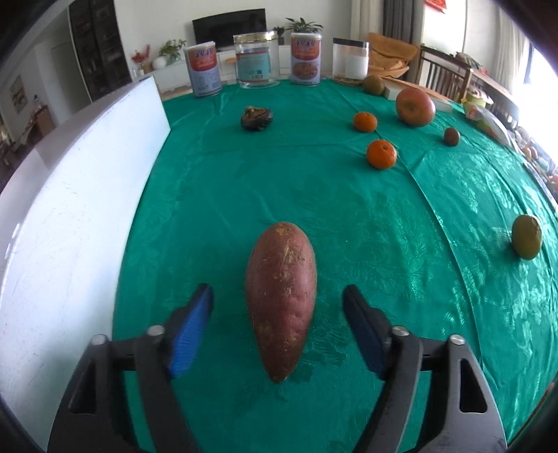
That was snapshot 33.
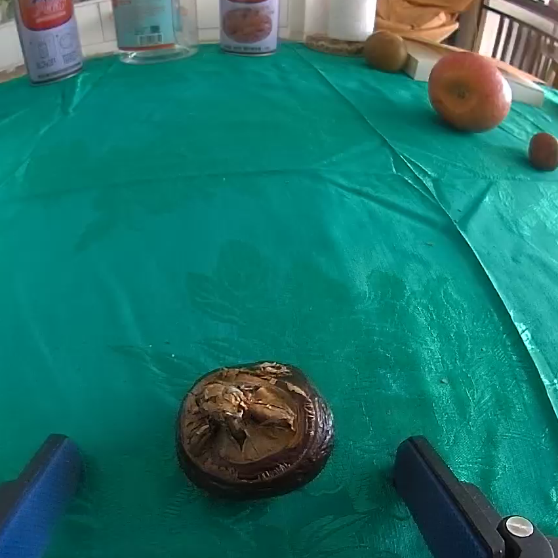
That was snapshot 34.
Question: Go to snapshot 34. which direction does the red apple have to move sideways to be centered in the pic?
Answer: left

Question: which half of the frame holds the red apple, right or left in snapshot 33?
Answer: right

